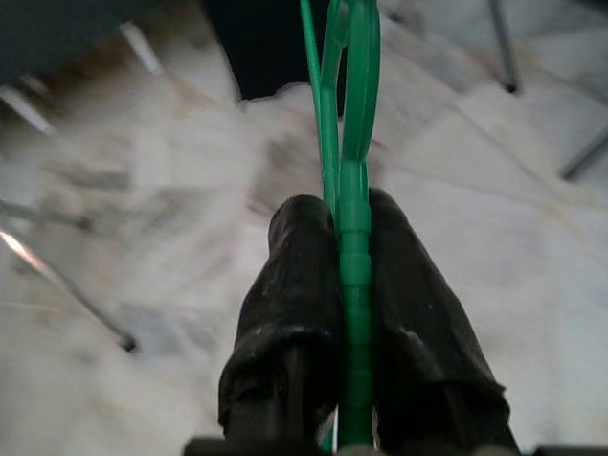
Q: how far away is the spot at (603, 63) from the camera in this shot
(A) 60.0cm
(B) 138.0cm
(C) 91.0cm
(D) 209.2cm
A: C
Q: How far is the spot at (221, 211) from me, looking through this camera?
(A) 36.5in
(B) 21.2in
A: A
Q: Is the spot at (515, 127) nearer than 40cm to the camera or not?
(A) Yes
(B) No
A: B
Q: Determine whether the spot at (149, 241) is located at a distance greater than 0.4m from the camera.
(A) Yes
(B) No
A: A
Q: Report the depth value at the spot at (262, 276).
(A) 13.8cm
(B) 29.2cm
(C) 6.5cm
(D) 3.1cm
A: C
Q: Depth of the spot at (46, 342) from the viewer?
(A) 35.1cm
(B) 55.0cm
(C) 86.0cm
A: C
